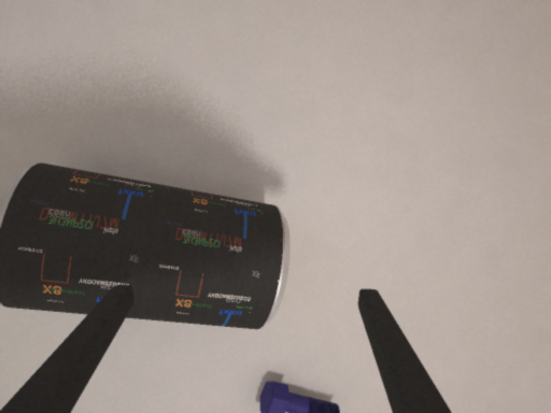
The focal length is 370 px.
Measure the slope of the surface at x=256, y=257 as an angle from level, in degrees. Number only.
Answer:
17
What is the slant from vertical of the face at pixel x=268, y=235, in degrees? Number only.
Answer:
53
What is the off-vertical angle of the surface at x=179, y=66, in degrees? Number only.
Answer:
90
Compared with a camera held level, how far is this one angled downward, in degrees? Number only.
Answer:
75
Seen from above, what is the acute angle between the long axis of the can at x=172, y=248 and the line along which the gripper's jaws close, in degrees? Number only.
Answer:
10
